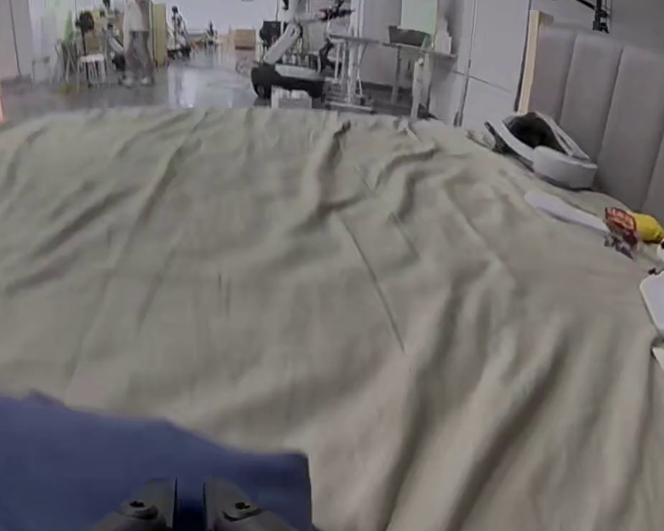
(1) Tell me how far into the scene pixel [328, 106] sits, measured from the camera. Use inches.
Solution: 147.0
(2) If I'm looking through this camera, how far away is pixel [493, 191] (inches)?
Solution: 24.0
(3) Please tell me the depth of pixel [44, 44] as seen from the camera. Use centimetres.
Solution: 488.9
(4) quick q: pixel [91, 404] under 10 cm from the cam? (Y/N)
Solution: N
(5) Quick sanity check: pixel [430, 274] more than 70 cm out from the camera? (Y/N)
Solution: N
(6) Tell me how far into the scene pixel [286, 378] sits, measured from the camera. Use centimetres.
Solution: 22.1
